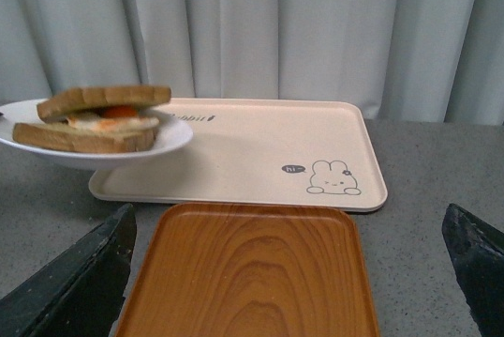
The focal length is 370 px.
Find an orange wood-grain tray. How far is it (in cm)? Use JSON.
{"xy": [249, 277], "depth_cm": 36.6}
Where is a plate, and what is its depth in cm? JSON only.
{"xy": [174, 134], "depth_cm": 44.5}
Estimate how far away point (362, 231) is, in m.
0.418
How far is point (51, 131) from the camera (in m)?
0.359
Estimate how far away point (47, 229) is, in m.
0.427
